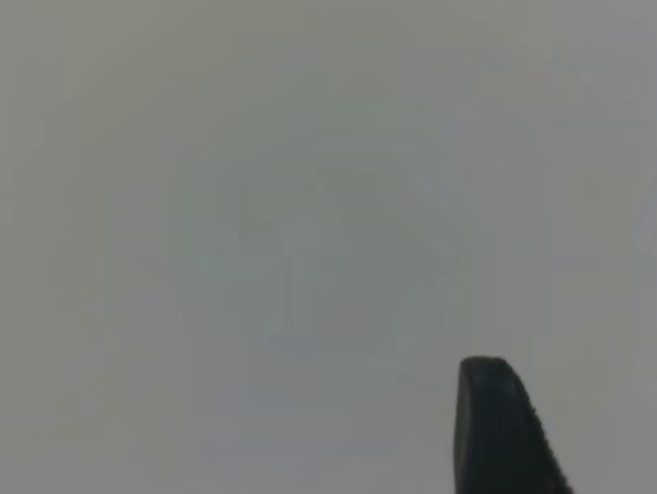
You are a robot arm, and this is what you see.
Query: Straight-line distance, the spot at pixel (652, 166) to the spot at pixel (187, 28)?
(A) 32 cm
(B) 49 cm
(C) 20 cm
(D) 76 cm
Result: C
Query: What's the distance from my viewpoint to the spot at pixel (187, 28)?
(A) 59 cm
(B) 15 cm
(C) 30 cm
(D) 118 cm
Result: C
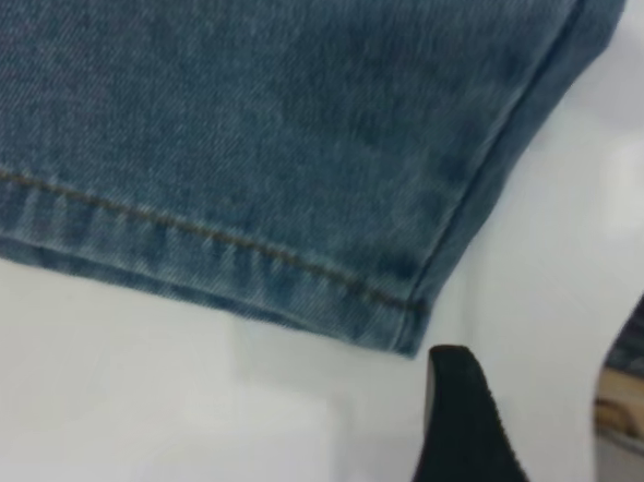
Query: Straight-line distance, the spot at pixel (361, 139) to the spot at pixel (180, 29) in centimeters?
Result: 5 cm
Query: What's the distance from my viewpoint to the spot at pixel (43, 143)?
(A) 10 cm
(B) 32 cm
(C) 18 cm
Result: C
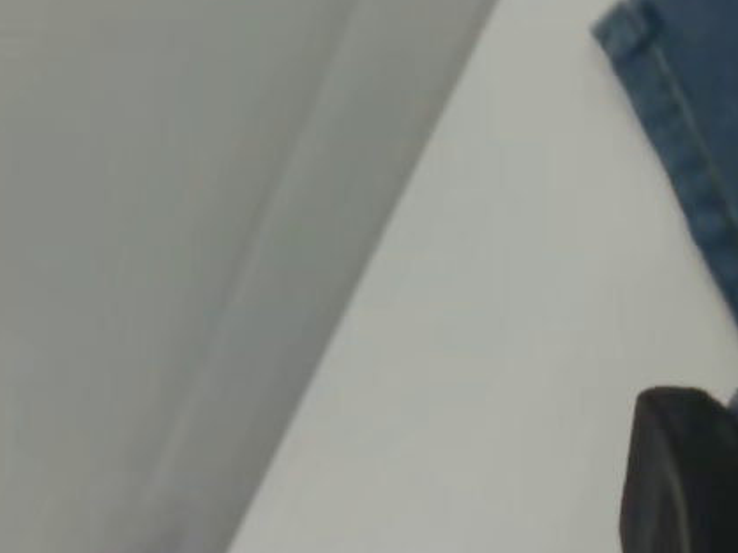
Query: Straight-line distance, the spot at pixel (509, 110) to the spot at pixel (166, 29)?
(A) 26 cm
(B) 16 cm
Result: B
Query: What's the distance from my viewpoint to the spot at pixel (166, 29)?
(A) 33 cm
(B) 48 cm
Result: B
